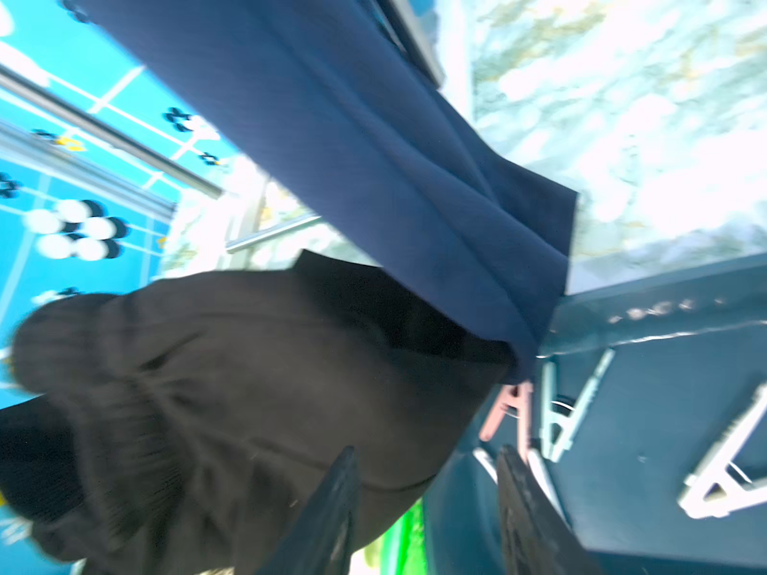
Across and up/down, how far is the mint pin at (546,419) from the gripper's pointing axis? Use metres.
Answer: It's 0.086 m right and 0.088 m down.
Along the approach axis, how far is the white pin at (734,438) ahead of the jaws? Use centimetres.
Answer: Roughly 6.0 cm.
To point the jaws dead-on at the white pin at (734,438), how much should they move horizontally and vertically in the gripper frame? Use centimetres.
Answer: Shift 17.1 cm right and 6.2 cm down.
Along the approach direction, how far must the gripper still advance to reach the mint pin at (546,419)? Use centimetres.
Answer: 9.4 cm ahead.
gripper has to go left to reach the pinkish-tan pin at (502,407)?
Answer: no
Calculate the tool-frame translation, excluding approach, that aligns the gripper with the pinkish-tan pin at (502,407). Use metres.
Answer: Shift 0.061 m right and 0.093 m down.
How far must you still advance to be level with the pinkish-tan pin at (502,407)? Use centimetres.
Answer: 10.9 cm along the approach axis.
